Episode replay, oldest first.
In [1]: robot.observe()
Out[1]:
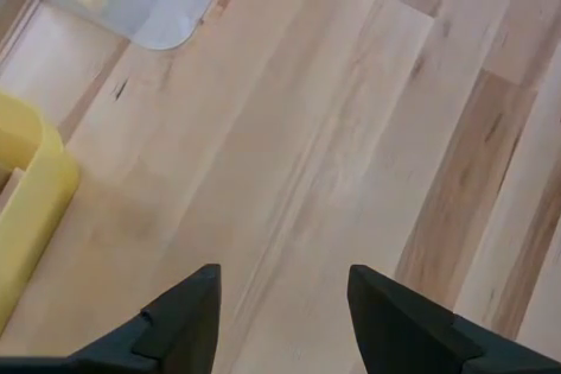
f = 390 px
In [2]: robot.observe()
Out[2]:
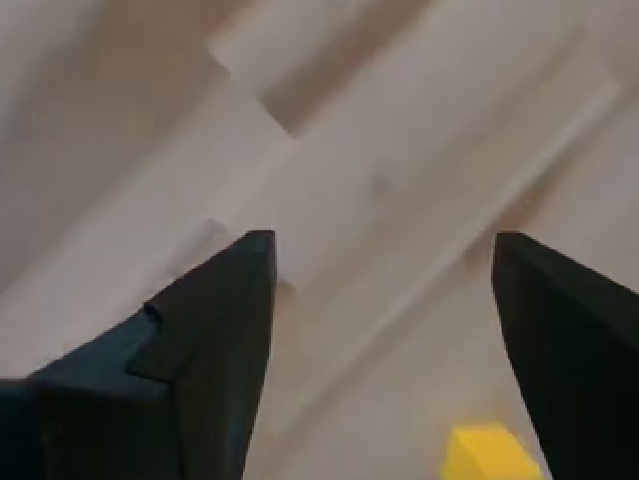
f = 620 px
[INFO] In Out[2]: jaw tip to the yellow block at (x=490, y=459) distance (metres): 0.212
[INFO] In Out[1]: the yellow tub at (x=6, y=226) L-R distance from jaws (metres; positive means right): -0.126
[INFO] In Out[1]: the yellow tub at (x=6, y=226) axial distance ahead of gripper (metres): 0.068
